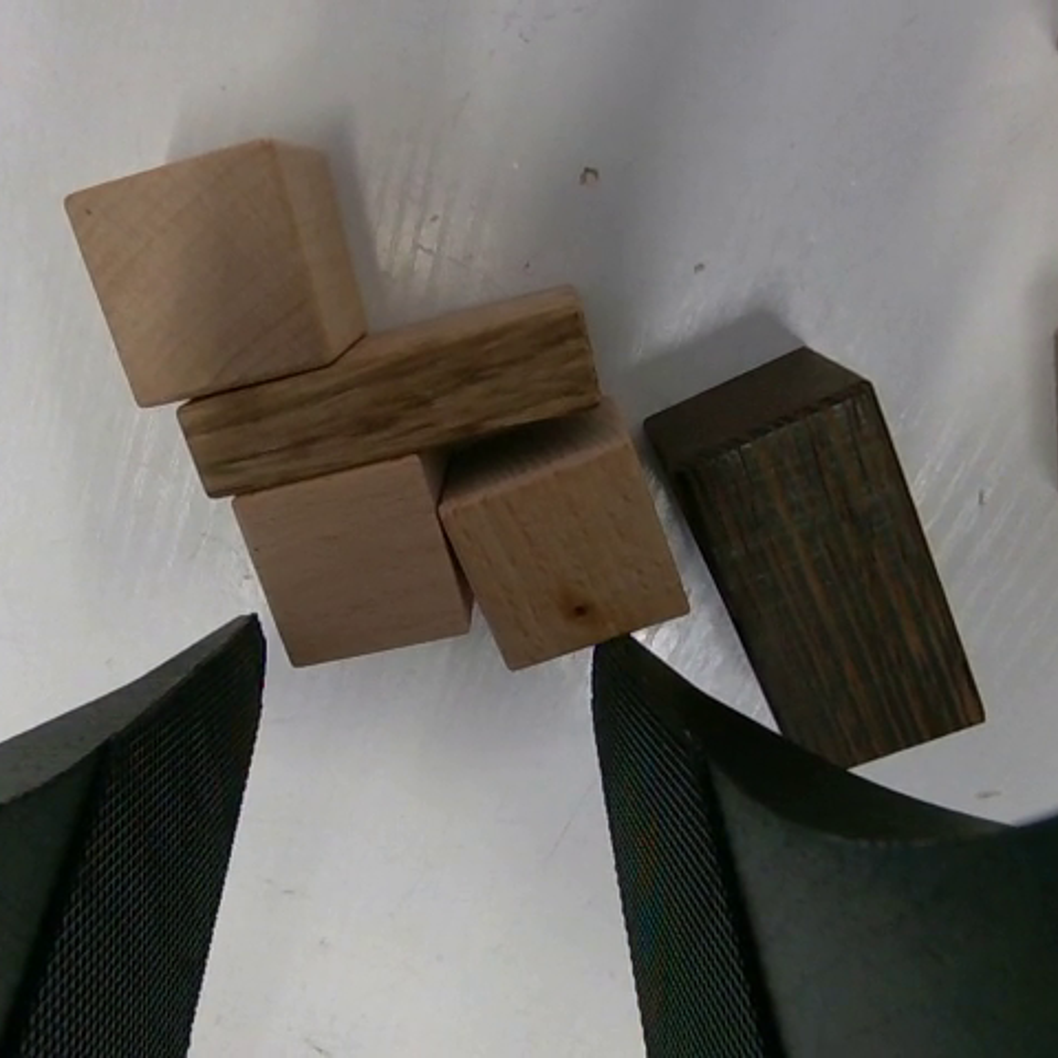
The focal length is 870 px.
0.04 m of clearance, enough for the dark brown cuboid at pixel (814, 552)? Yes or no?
Yes

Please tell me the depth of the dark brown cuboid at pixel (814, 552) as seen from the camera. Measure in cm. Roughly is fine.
Depth: 12 cm.

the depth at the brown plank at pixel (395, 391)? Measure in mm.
The depth is 120 mm.

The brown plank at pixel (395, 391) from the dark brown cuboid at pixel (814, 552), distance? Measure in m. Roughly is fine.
It comes to 0.06 m.

